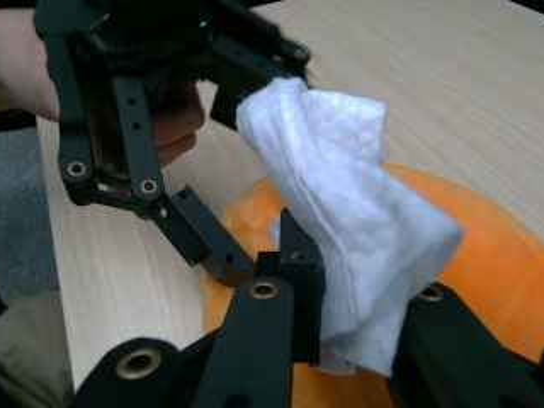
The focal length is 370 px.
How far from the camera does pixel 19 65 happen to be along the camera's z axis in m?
0.173

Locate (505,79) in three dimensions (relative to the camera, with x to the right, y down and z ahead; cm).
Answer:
(23.5, -12.6, 36.0)

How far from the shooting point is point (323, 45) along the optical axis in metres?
0.423

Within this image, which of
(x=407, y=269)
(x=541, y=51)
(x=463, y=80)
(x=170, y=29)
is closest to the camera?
(x=407, y=269)

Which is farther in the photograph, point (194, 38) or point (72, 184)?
point (194, 38)

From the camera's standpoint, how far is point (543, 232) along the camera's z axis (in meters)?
0.237

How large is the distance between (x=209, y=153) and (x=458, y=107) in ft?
0.749

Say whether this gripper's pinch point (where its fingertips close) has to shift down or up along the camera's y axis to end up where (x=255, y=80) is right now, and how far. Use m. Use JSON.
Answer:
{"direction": "up", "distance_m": 0.061}

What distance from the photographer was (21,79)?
17.5cm

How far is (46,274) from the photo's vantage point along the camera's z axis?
1022 millimetres

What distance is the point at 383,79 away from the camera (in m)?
0.369

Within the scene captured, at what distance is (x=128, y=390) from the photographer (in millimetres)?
52

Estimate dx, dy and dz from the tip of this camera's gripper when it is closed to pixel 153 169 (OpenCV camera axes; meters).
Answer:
(-0.054, -0.019, 0.018)

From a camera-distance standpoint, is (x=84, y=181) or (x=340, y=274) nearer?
(x=340, y=274)

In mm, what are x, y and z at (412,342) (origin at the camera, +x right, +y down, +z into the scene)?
(24, 24, 63)

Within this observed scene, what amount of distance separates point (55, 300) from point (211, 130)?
19.4 centimetres

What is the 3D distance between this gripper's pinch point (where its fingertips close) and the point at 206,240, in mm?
40

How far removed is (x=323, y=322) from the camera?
0.076m

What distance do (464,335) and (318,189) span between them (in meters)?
0.036

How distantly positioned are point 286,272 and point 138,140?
85 mm

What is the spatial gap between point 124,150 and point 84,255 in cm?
14.2

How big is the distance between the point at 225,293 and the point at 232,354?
0.224 ft

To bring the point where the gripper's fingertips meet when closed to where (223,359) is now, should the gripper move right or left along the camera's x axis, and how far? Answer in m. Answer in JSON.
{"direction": "left", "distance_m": 0.020}

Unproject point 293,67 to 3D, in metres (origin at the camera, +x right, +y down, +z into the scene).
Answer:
(0.010, -0.064, 0.171)

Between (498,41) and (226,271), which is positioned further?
(498,41)

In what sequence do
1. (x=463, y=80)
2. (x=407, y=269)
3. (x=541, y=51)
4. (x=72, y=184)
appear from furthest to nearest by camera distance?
(x=541, y=51)
(x=463, y=80)
(x=72, y=184)
(x=407, y=269)

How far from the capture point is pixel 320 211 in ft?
0.245
